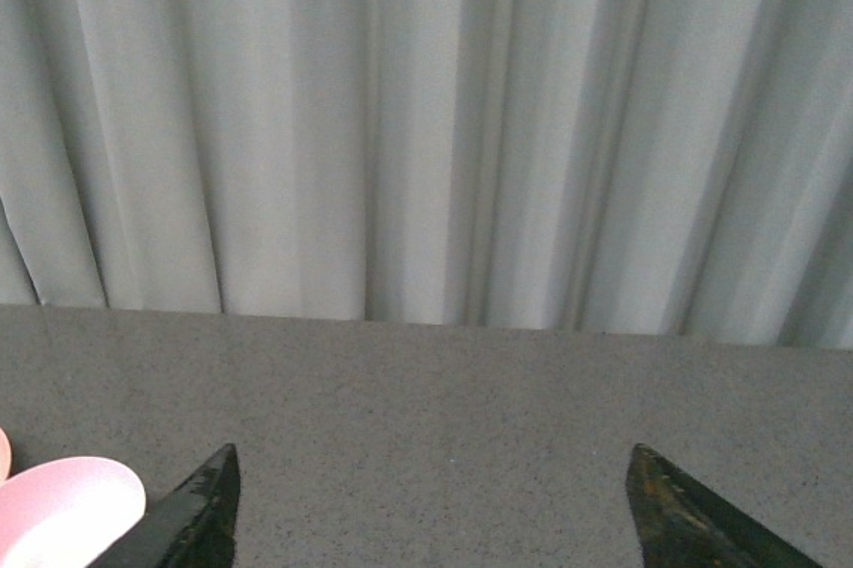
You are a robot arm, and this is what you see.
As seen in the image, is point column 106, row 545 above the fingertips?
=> No.
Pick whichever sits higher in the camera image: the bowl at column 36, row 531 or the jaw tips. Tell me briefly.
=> The jaw tips are higher in the camera image.
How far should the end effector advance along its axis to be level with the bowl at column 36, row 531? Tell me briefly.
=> 22.2 cm or so.
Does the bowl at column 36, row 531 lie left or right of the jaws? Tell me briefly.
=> Left, that's it.
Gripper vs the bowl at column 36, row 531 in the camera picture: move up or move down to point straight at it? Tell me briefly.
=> Down, in its own frame.
